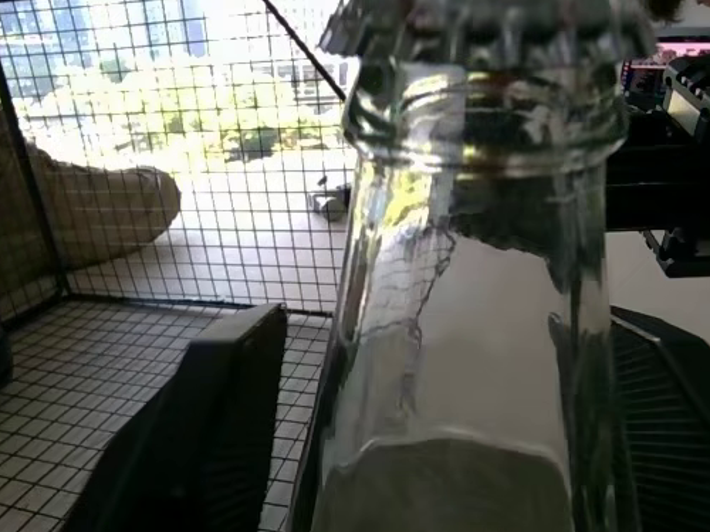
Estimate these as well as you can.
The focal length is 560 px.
What's the depth to the spot at pixel (x=63, y=488)? Give it in centimetres. Don't use digits.
twenty-three centimetres

I'd like the distance from the camera to the spot at pixel (x=83, y=193). Give it in centimetres. Don't use digits.
forty-five centimetres

Now determine: the spot at pixel (x=188, y=382) or the spot at pixel (x=3, y=522), which is farther from the camera?
the spot at pixel (x=3, y=522)

Which object has the greater depth, the spot at pixel (x=122, y=382) or the spot at pixel (x=14, y=153)?
the spot at pixel (x=14, y=153)

Guess how far the spot at pixel (x=34, y=514) is from the lens. Give it in centimetres. Don't use digits.
twenty-two centimetres

How far apart, point to point, are the spot at pixel (x=34, y=514) and the spot at pixel (x=188, y=382)? Give it in centimetres. Don't use digits.
twenty centimetres

How long would a straight line from the spot at pixel (x=63, y=488) to the spot at pixel (x=83, y=193) be? Give it in centimetres. Don't use digits.
twenty-eight centimetres

